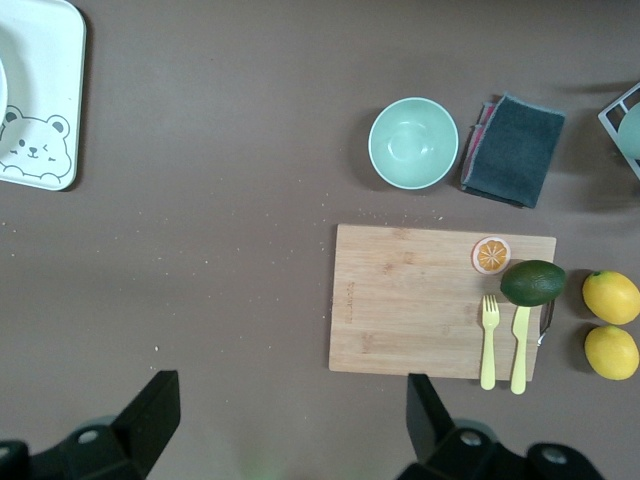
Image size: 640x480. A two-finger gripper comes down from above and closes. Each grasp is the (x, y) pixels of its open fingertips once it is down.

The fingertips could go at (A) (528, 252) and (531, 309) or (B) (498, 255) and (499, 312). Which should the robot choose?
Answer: A

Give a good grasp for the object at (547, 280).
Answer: [[527, 310], [534, 251]]

